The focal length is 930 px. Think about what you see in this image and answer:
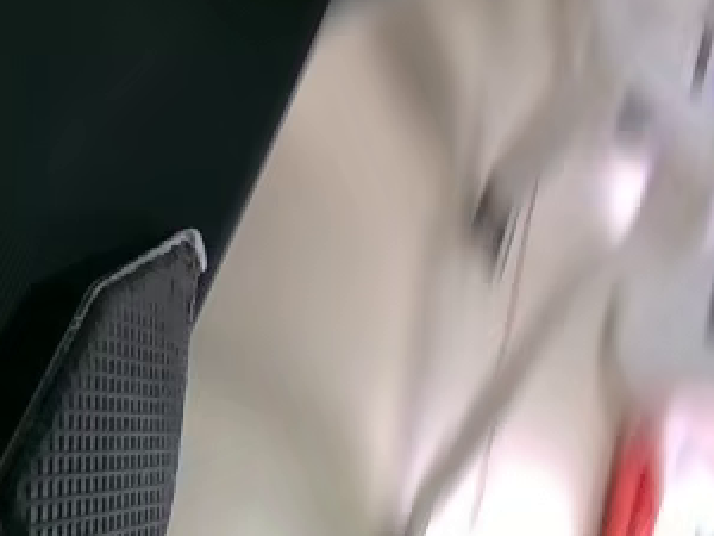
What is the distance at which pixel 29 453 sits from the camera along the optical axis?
6.6 centimetres

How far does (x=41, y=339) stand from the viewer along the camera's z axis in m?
0.076

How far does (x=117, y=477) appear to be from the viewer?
80 mm

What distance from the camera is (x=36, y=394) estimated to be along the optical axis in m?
0.071

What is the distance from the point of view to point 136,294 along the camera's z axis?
3.37 inches
